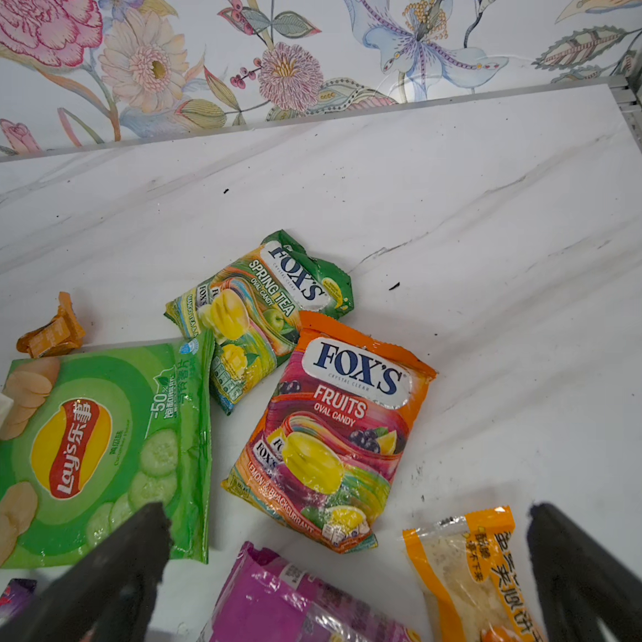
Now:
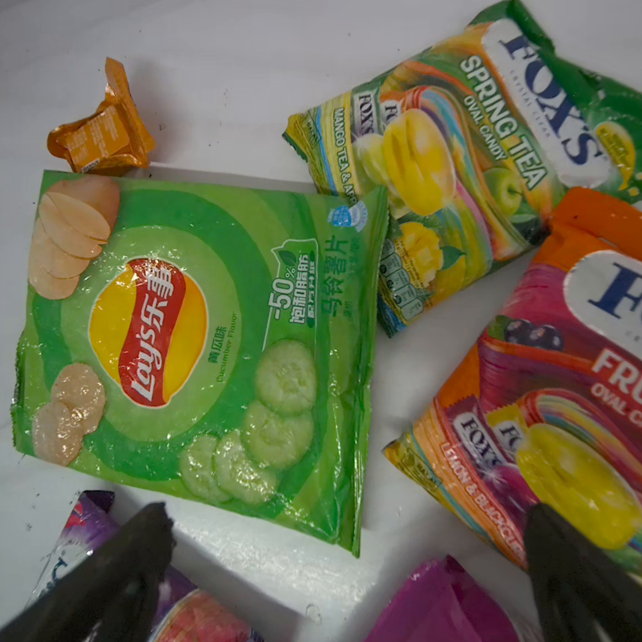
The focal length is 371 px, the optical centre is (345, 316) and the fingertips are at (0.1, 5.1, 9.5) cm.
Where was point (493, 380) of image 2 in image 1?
[271, 418]
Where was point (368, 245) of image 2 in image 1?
[200, 360]
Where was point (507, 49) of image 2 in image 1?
[271, 254]
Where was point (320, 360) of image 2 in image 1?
[180, 435]
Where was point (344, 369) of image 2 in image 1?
[190, 433]
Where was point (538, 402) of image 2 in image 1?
[290, 421]
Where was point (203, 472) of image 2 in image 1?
[102, 531]
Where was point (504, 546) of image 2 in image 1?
[290, 521]
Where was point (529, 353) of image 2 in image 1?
[287, 397]
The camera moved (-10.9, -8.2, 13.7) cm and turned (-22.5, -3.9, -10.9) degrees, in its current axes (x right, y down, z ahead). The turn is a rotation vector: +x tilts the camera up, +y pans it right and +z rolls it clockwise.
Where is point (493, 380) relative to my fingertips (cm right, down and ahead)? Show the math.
Match in image 1: (271, 418)
Lens distortion: small
Corrected for the turn = (271, 418) rotated by (22.5, 3.9, 10.9) degrees = (295, 257)
Parallax in x = 295 − 493 = -198 px
Pixels from centre = 295 − 345 = -50 px
Depth = (focal length × move right − pixels from centre × move ahead) / parallax = (371 × (-10.9) − (-50) × 13.7) / (-198) = (-4043.9 − (-685)) / (-198) = -3358.9 / (-198) = 17.0 cm
Right of the camera ≈ 6.8 cm
Down from the camera ≈ 2.7 cm
From the fingertips = (right, down, depth) − fingertips = (6.8, 2.7, 17.0) − (0.1, 5.1, 9.5) = (6.7, -2.4, 7.5) cm
Would closing now pinch that exact spot? no
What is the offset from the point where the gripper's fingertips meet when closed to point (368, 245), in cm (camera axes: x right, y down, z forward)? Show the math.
Match in image 1: (200, 360)
Lens distortion: small
Corrected for the turn = (200, 360) rotated by (22.5, 3.9, 10.9) degrees = (231, 186)
Parallax in x = 231 − 368 = -137 px
Pixels from centre = 231 − 345 = -114 px
Depth = (focal length × move right − pixels from centre × move ahead) / parallax = (371 × (-10.9) − (-114) × 13.7) / (-137) = (-4043.9 − (-1561.8)) / (-137) = -2482.1 / (-137) = 18.1 cm
Right of the camera ≈ 1.1 cm
Down from the camera ≈ -3.2 cm
From the fingertips = (right, down, depth) − fingertips = (1.1, -3.2, 18.1) − (0.1, 5.1, 9.5) = (1.0, -8.3, 8.6) cm
Would closing now pinch that exact spot? no
